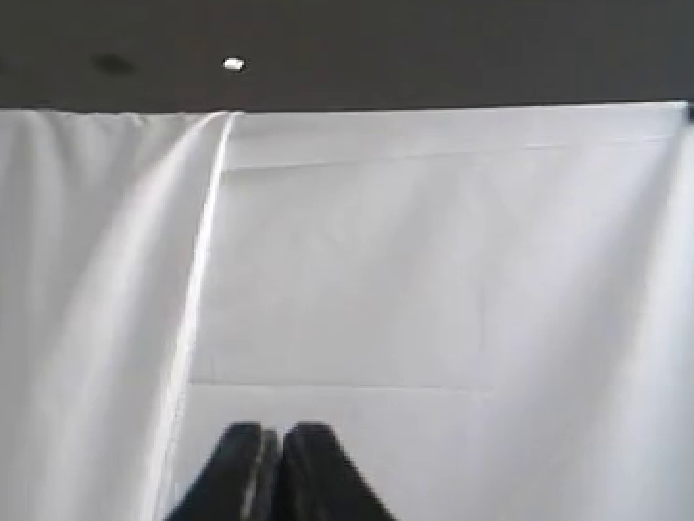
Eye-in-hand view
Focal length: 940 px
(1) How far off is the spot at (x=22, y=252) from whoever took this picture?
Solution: 90.7 centimetres
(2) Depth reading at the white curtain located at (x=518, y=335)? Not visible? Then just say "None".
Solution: 86.7 centimetres
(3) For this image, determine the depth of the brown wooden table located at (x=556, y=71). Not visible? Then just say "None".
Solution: None
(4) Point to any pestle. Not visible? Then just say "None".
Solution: None
